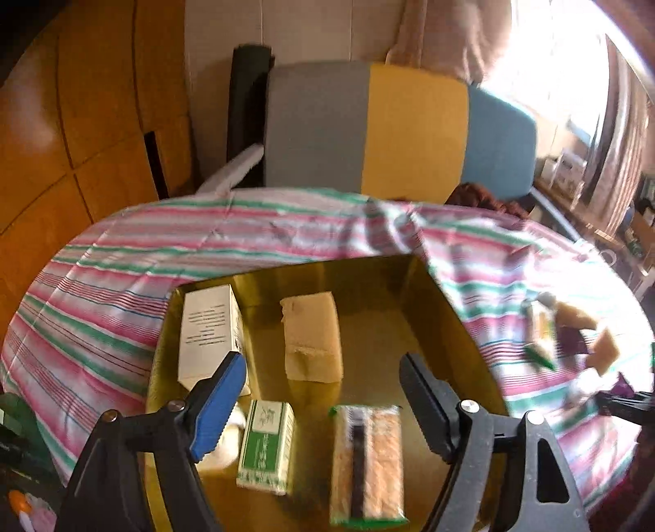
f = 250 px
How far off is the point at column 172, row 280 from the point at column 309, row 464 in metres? 0.29
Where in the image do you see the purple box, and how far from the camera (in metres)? not in this picture
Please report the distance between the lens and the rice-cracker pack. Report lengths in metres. 0.15
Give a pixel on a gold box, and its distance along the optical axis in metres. column 425, row 295, 0.25 metres
